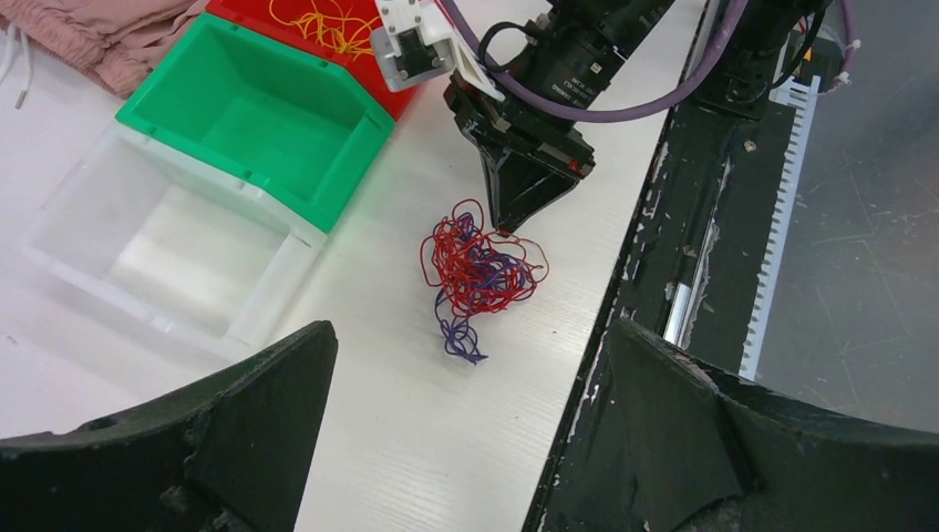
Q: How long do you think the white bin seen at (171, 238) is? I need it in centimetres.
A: 18.5 cm.
